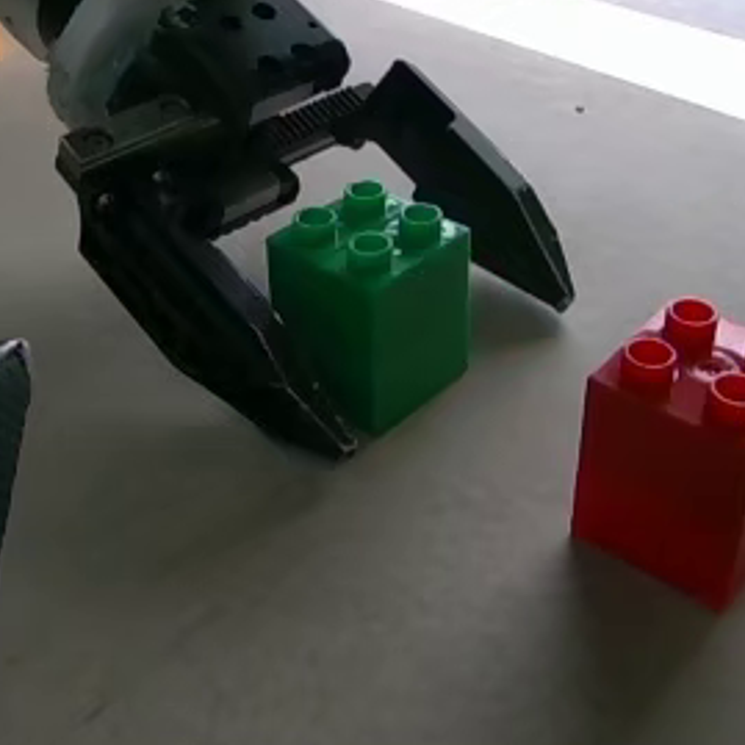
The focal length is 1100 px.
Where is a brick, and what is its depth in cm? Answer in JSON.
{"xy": [369, 270], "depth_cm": 21.3}
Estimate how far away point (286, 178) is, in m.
0.262
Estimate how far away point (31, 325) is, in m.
0.267
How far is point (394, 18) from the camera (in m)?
0.433
